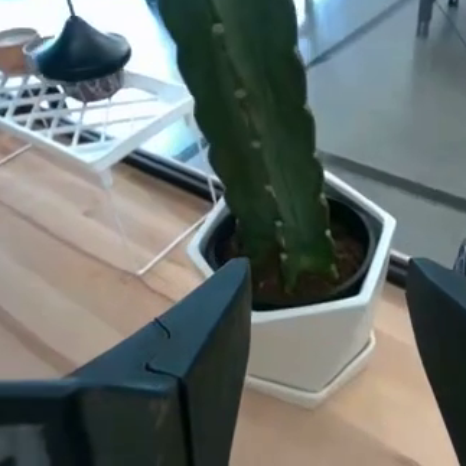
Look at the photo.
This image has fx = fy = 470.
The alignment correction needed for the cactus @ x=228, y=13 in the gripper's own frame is 1.6 inches to the left and 2.4 inches up.
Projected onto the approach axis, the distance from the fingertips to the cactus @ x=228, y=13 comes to 5.2 inches.
